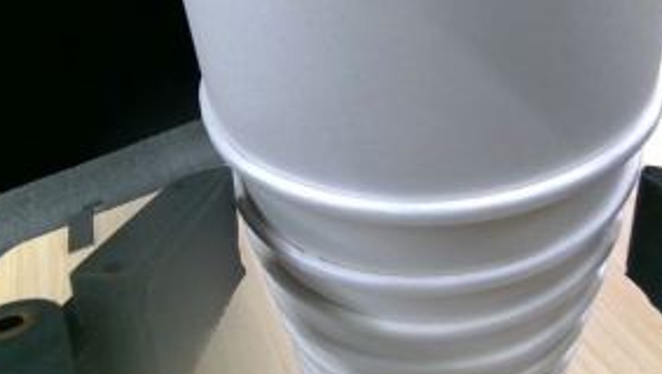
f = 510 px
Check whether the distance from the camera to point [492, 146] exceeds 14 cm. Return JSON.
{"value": false}
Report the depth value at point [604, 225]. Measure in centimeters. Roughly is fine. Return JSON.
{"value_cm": 7}
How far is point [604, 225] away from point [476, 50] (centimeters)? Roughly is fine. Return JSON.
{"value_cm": 4}
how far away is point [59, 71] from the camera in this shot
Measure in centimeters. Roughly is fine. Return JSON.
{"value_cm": 120}
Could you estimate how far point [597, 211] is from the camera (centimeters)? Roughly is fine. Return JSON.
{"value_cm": 7}
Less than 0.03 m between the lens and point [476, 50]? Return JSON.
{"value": false}
